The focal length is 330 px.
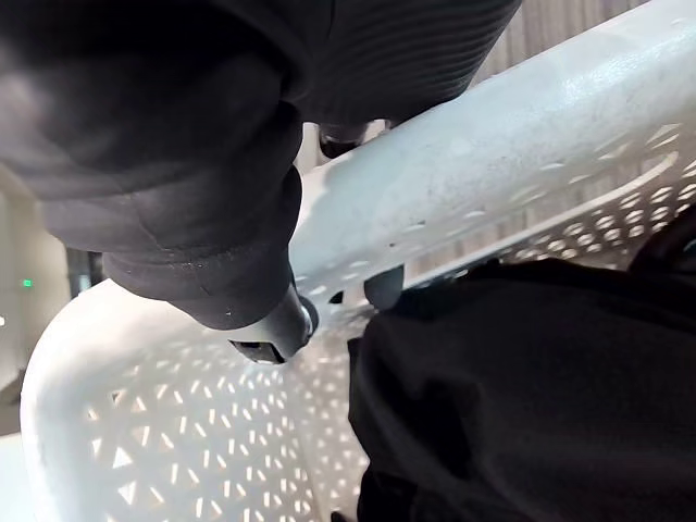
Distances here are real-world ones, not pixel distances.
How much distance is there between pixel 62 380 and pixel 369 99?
119 millimetres

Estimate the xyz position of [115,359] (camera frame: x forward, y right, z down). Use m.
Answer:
(0.103, -0.070, 0.027)

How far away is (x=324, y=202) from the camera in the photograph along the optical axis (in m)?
0.091

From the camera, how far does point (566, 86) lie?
0.261 feet

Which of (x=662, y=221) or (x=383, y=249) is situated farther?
(x=662, y=221)

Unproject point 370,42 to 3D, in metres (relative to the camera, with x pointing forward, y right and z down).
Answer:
(0.056, 0.005, -0.040)

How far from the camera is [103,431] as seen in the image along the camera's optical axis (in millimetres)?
111

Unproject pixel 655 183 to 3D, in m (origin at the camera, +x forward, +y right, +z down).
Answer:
(0.132, 0.128, -0.037)

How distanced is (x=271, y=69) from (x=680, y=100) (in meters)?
0.107

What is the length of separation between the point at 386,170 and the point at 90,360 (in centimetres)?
10.6

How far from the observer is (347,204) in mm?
90

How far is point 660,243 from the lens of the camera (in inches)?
6.97

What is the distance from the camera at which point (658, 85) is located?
3.17 inches

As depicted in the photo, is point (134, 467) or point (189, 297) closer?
point (189, 297)

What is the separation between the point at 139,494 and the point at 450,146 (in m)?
0.155

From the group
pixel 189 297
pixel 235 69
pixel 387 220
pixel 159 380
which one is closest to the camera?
pixel 235 69

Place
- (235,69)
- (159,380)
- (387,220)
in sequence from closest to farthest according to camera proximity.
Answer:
(235,69) < (387,220) < (159,380)

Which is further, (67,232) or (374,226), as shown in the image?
(374,226)

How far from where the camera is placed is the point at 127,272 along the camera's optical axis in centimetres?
6.1

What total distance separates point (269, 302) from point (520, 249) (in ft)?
0.468

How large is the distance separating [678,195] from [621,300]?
0.055 metres

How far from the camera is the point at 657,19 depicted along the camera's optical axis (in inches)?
3.03

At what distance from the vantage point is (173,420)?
137 mm
